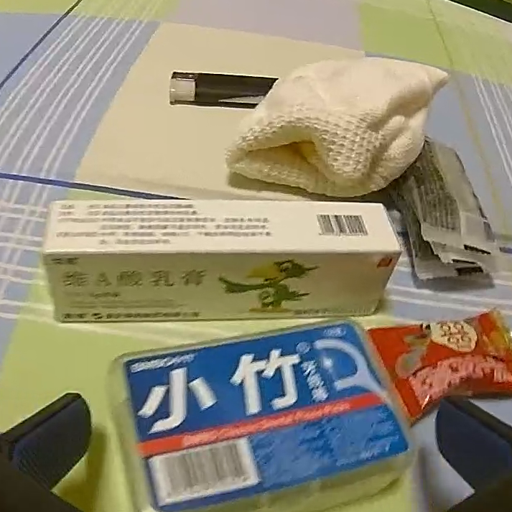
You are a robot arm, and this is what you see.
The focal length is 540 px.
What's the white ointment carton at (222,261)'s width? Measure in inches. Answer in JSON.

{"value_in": 1.8}

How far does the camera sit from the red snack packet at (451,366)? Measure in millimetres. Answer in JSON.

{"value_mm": 187}

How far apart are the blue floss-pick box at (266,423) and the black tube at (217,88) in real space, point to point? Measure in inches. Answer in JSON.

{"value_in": 8.0}

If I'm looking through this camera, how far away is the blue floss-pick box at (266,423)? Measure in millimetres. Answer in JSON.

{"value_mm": 148}

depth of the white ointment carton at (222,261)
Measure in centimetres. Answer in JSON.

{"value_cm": 18.3}

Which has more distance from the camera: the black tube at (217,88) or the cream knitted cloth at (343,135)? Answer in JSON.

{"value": "black tube"}

